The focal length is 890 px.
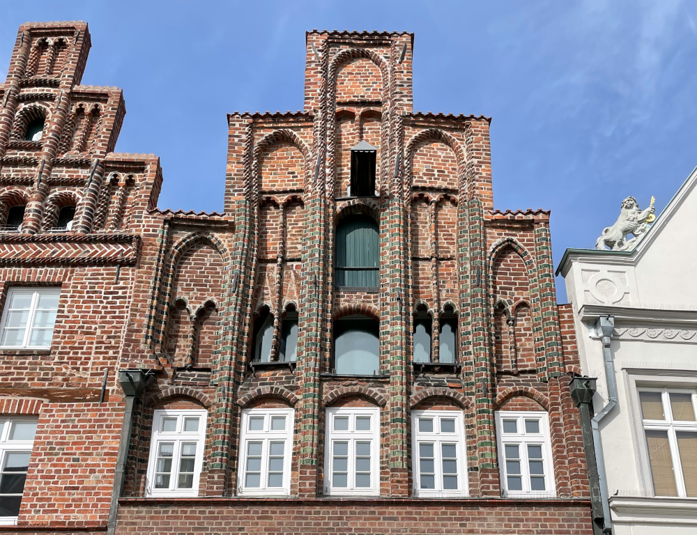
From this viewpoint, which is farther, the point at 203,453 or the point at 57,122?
the point at 57,122

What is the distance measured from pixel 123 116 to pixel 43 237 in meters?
3.59

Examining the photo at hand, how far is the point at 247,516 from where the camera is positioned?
12914 mm

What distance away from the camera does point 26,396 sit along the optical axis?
14.1m

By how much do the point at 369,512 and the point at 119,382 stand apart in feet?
14.7

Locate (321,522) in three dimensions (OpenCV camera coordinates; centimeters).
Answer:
(-39, 369, 1287)

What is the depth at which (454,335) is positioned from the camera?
1505 centimetres

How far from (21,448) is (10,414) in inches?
23.4

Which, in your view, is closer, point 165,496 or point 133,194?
point 165,496

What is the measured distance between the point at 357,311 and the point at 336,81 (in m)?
5.08

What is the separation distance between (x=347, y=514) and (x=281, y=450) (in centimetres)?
155

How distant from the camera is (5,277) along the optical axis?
603 inches

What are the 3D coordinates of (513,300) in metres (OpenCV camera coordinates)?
(2.79, 0.56, 15.05)

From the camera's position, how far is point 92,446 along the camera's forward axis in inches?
536

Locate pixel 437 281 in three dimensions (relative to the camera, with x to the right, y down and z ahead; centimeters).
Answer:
(152, 24, 1520)

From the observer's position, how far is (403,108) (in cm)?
1697

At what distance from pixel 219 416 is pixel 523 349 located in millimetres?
5068

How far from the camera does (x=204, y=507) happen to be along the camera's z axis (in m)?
13.0

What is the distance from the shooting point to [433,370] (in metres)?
14.5

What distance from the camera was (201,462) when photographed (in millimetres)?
13672

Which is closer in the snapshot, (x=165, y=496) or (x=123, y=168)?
(x=165, y=496)
